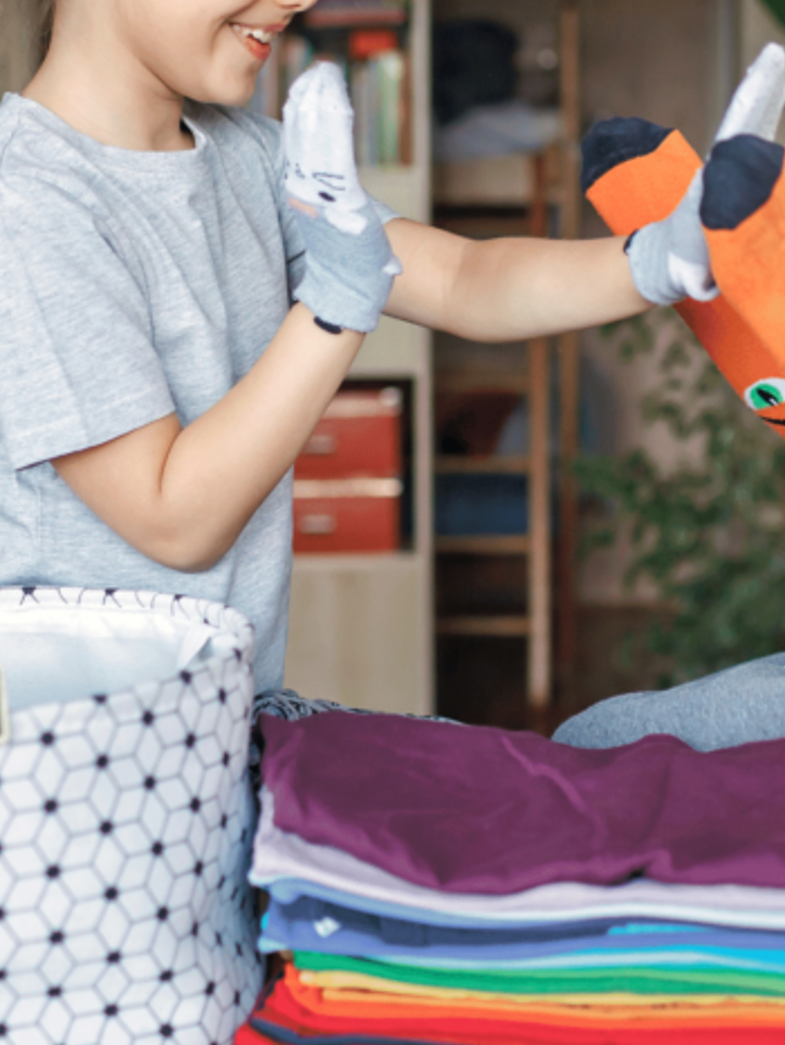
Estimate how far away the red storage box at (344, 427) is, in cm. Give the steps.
Edge pixels: (295, 460), (405, 460)
True size: about 23.2 cm
Size in the image = 405 - 295 = 110 px
Focal length: about 1620 px
Depth = focal length * true size / size in the image = 1620 * 23.2 / 110 = 341.7 cm
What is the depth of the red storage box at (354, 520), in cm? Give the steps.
Edge pixels: (292, 515), (403, 515)
True size: about 23.8 cm
Size in the image = 403 - 292 = 111 px
Depth = focal length * true size / size in the image = 1620 * 23.8 / 111 = 347.4 cm
